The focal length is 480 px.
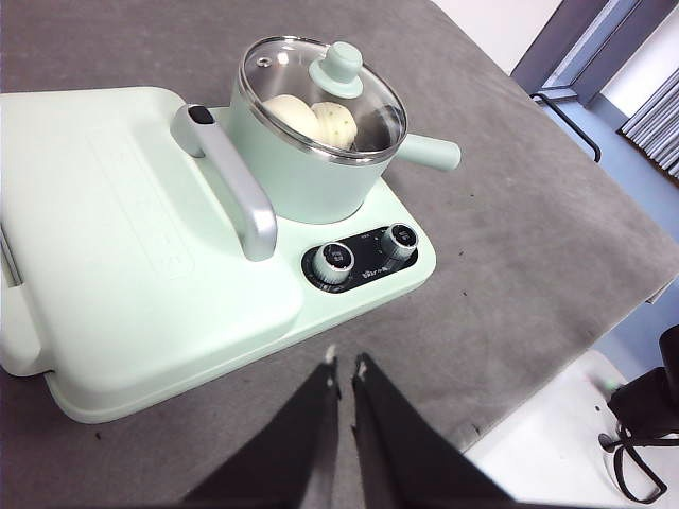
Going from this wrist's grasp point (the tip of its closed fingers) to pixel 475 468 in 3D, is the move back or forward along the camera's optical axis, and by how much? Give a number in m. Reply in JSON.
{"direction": "back", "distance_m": 0.048}

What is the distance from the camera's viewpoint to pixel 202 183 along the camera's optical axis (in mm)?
380

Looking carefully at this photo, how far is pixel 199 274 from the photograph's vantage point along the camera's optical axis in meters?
0.333

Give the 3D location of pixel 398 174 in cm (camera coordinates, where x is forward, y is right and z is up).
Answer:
(64.9, 6.9, 10.9)

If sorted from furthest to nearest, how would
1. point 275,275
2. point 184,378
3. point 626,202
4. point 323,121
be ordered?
point 626,202 > point 323,121 > point 275,275 > point 184,378

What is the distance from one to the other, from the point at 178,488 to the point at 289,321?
0.134 metres

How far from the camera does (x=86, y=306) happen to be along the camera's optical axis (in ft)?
0.956

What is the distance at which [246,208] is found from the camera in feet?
1.113

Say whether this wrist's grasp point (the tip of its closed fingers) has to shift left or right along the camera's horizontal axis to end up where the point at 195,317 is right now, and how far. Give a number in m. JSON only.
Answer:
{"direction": "left", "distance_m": 0.100}

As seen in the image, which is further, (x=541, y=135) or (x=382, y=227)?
(x=541, y=135)

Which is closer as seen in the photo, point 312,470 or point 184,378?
point 312,470

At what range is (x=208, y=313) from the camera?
0.319 metres

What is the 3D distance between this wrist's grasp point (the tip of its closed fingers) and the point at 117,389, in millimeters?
206

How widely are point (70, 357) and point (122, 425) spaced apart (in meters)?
0.090

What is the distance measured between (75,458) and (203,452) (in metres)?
0.081

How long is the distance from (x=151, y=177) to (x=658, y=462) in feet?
1.872

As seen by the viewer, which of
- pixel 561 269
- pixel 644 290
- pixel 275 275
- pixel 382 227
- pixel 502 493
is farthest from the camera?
pixel 644 290

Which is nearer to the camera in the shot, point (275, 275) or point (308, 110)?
point (275, 275)

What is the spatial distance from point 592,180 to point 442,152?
499 mm

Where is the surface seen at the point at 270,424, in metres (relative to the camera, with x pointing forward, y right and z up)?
(0.087, -0.014, -0.031)

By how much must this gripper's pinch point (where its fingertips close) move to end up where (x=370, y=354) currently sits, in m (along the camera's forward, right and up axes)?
(0.334, 0.021, -0.065)

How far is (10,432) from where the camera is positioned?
0.312 m

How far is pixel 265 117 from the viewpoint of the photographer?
37.9cm

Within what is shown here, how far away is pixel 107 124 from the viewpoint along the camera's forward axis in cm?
38.2

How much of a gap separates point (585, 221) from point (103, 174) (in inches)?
27.34

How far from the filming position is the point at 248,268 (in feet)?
1.154

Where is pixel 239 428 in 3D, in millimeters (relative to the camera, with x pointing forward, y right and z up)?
(370, -83, -133)
